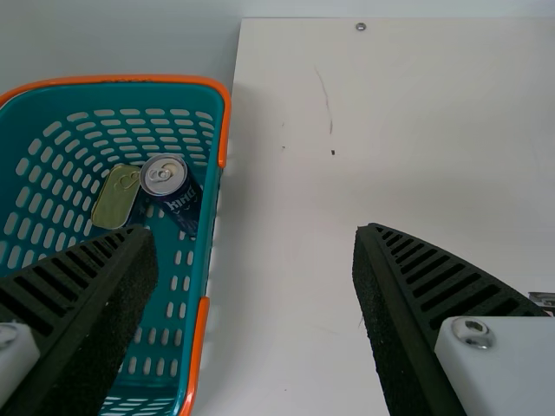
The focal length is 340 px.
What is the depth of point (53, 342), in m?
0.069
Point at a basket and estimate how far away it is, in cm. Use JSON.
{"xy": [68, 129], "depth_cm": 44.4}
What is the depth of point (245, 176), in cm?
39.0
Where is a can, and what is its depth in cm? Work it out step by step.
Position in the image: (168, 181)
Edge pixels: (161, 207), (193, 178)
Size in the image = sqrt((193 - 161)**2 + (207 - 178)**2) = 43 px
Real size ~ 4.9 cm
Depth = focal length * real size / size in the image = 340 * 4.9 / 43 = 38.7 cm
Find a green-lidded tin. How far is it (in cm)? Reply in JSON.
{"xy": [120, 207], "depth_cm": 48.2}
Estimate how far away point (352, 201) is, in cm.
37.1
